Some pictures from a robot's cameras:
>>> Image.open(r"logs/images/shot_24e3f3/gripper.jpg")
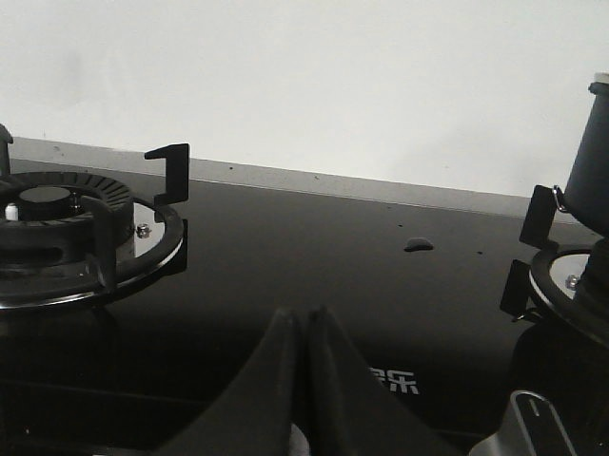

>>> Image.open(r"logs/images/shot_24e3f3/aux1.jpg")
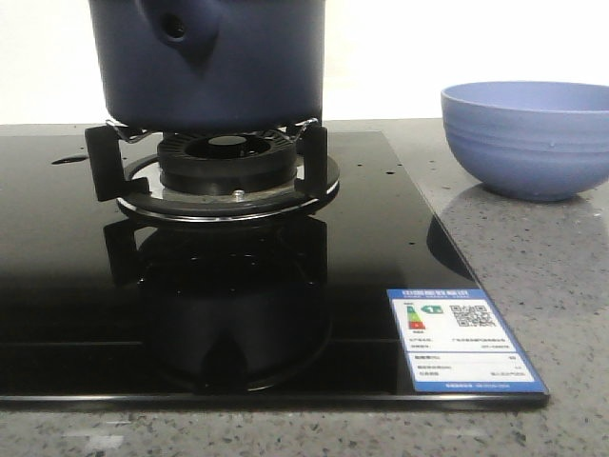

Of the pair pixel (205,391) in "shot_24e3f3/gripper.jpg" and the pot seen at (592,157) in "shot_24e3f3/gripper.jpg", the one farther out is the pot seen at (592,157) in "shot_24e3f3/gripper.jpg".
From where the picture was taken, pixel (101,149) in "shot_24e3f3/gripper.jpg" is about 22 in away.
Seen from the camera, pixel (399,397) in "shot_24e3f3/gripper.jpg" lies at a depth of 9 in.
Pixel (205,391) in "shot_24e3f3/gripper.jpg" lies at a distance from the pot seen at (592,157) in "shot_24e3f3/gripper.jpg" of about 10 in.
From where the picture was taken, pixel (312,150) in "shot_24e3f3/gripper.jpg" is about 22 in away.
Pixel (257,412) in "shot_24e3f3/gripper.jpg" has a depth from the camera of 3 in.
